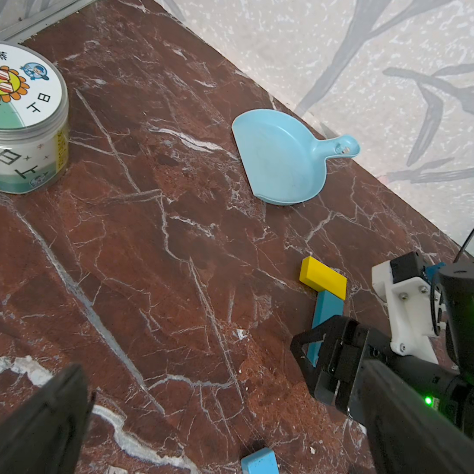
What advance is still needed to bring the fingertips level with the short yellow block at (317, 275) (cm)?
22.7cm
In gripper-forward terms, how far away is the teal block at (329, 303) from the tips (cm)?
20.4cm
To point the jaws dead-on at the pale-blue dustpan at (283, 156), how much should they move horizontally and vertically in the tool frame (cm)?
Right by 9.3cm / down by 3.9cm
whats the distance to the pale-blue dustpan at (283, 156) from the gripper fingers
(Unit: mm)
381mm
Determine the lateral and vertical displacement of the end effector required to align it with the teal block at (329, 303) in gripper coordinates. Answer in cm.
Right by 12.9cm / down by 16.2cm
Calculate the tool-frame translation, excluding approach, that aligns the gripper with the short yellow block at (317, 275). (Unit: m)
Right by 0.119m / down by 0.139m
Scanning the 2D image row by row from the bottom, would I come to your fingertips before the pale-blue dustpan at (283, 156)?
Yes
